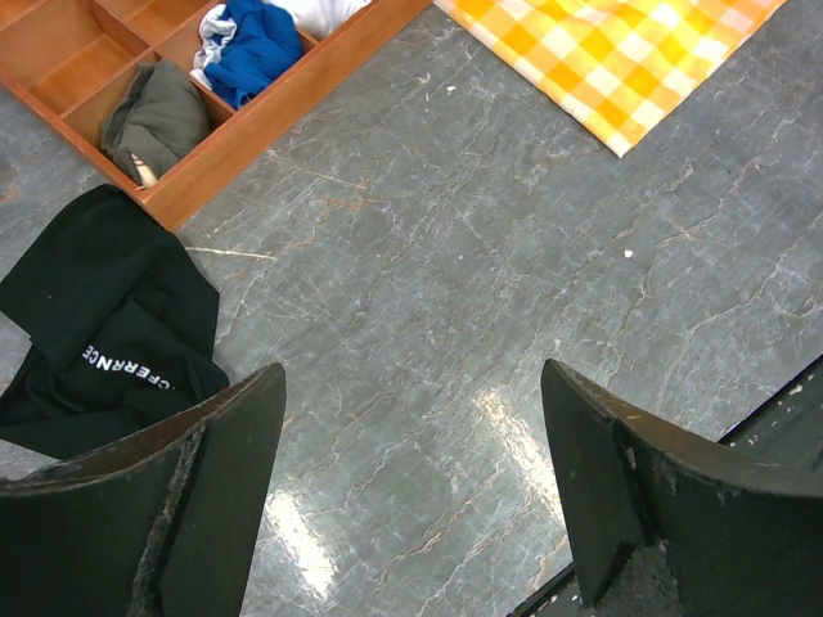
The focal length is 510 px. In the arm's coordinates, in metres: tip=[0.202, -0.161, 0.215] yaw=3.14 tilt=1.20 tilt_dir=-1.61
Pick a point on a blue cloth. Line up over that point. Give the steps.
Blue cloth: at (264, 48)
Spot straight below the gripper: (391, 431)
Gap right in the image ≈ -0.098 m
Gap up in the image ≈ 0.267 m
Image right, in the arm's axes = (cos(yaw), sin(yaw)) = (cos(3.14), sin(3.14)) = (-1.000, 0.002)
Image up, in the arm's axes = (-sin(yaw), cos(yaw)) = (-0.002, -1.000)
Move = gap right × image right + gap up × image up = -0.098 × (-1.000, 0.002) + 0.267 × (-0.002, -1.000) = (0.097, -0.267) m
Goal = tip + move = (0.202, -0.161) + (0.097, -0.267) = (0.299, -0.428) m
Distance to move = √(0.097² + (-0.267)²) = 0.284 m
Already lined up (within 0.02 m)? 0.284 ≥ 0.02, so no
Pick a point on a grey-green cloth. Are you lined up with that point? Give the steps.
Grey-green cloth: at (161, 121)
Spot straight below the gripper: (391, 431)
Gap right in the image ≈ -0.164 m
Gap up in the image ≈ 0.205 m
Image right, in the arm's axes = (cos(yaw), sin(yaw)) = (cos(3.14), sin(3.14)) = (-1.000, 0.002)
Image up, in the arm's axes = (-sin(yaw), cos(yaw)) = (-0.002, -1.000)
Move = gap right × image right + gap up × image up = -0.164 × (-1.000, 0.002) + 0.205 × (-0.002, -1.000) = (0.164, -0.205) m
Goal = tip + move = (0.202, -0.161) + (0.164, -0.205) = (0.366, -0.366) m
Distance to move = √(0.164² + (-0.205)²) = 0.263 m
Lined up (within 0.02 m)? 0.263 ≥ 0.02, so no
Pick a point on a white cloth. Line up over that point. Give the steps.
White cloth: at (313, 22)
Spot straight below the gripper: (391, 431)
Gap right in the image ≈ -0.067 m
Gap up in the image ≈ 0.310 m
Image right, in the arm's axes = (cos(yaw), sin(yaw)) = (cos(3.14), sin(3.14)) = (-1.000, 0.002)
Image up, in the arm's axes = (-sin(yaw), cos(yaw)) = (-0.002, -1.000)
Move = gap right × image right + gap up × image up = -0.067 × (-1.000, 0.002) + 0.310 × (-0.002, -1.000) = (0.066, -0.310) m
Goal = tip + move = (0.202, -0.161) + (0.066, -0.310) = (0.268, -0.471) m
Distance to move = √(0.066² + (-0.310)²) = 0.317 m
Already lined up (within 0.02 m)? 0.317 ≥ 0.02, so no
